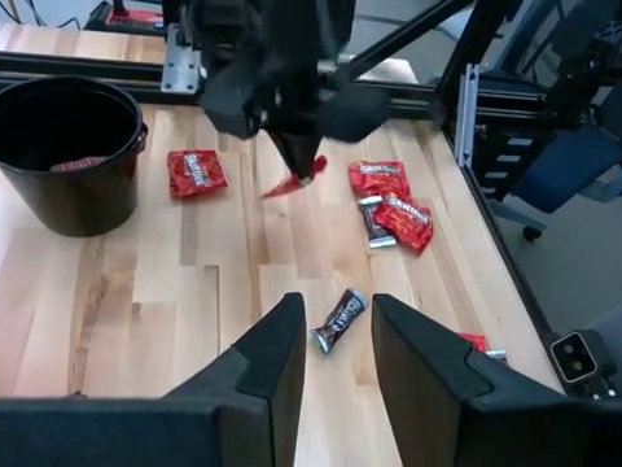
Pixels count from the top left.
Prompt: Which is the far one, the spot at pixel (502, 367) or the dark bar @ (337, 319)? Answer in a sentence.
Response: The more distant is the dark bar @ (337, 319).

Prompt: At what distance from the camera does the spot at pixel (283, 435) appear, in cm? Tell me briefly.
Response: 6.8 cm from the camera.

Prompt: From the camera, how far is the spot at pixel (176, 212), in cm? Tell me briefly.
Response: 50.0 cm from the camera.

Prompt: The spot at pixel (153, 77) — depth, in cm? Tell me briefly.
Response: 63.0 cm.

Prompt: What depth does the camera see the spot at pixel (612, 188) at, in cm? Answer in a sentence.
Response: I'd estimate 126.1 cm.

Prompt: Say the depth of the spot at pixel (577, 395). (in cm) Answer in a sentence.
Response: I'd estimate 44.3 cm.

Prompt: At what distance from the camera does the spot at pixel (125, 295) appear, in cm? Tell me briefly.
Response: Roughly 42.3 cm.

